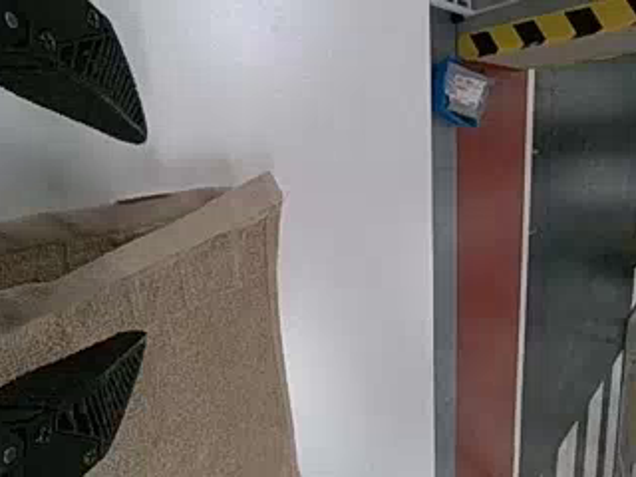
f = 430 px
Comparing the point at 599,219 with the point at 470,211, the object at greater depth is the point at 599,219.
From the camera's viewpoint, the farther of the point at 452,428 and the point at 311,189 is the point at 452,428.
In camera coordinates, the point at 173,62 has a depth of 0.22 m.
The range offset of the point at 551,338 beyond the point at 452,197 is 1.39 m.
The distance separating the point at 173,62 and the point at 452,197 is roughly 1.99 m.
